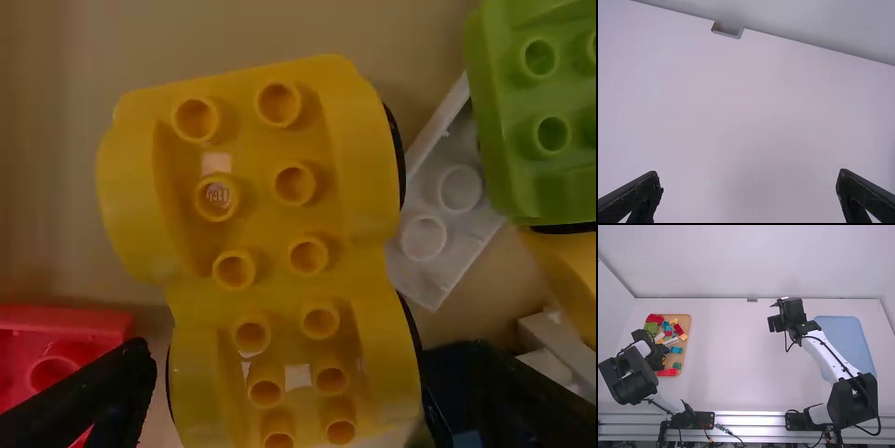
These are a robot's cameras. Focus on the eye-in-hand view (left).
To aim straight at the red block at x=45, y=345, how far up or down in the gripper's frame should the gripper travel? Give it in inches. 0.3 up
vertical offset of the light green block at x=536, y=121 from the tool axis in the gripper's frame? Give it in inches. 2.3 up
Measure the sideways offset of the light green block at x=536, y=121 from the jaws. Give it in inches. 1.9 to the right
